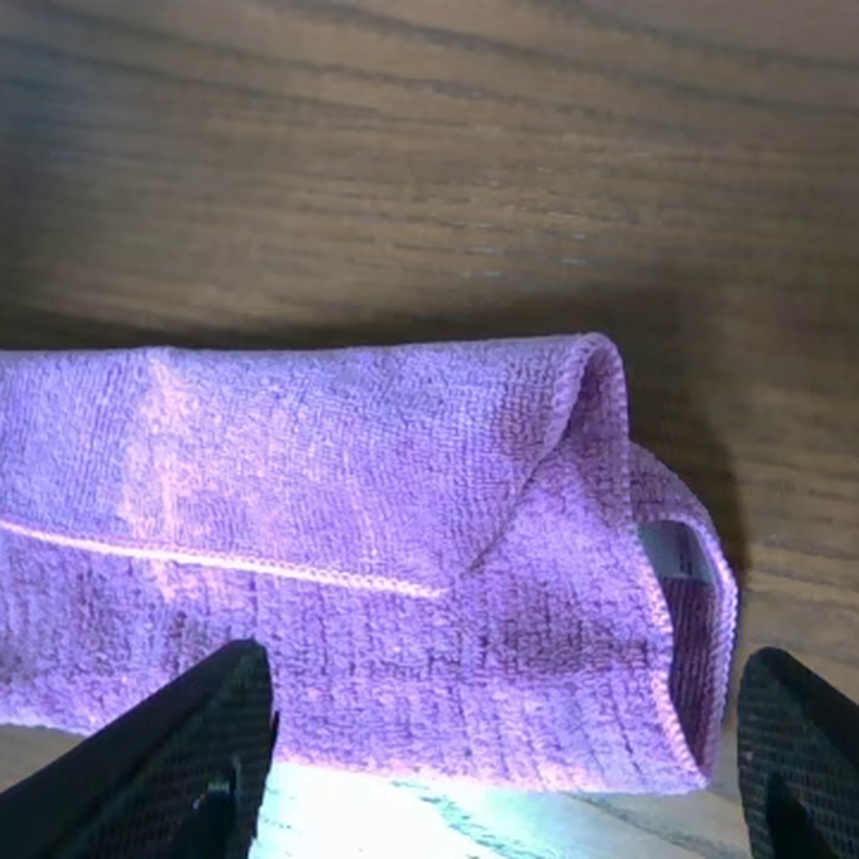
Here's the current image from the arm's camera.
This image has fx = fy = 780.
To be in line with the cloth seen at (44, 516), the fingertips should slide 4.9 in to the left.
Measured along the approach axis, the fingertips are short of the cloth by 4.2 in.
